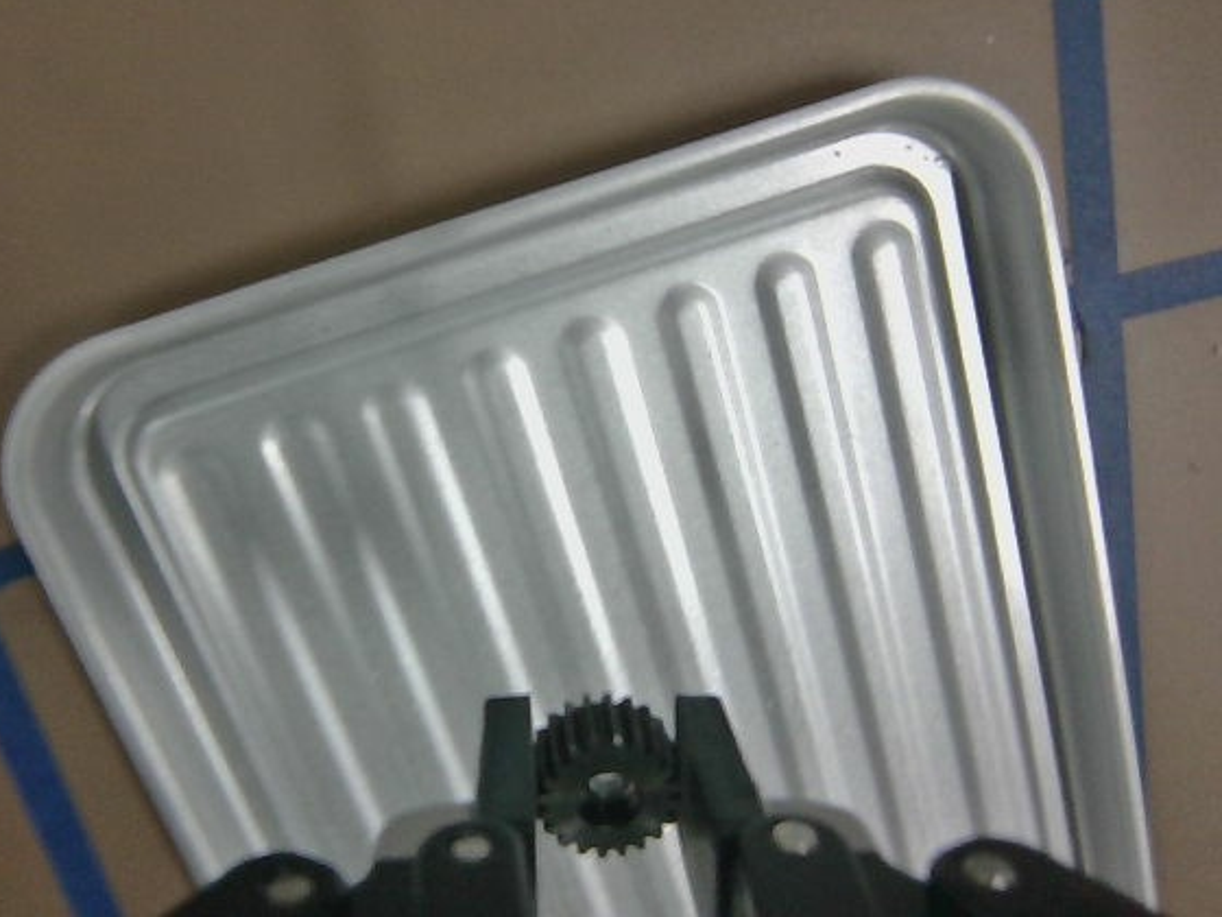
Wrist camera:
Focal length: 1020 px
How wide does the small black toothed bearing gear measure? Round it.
The small black toothed bearing gear: about 2 cm.

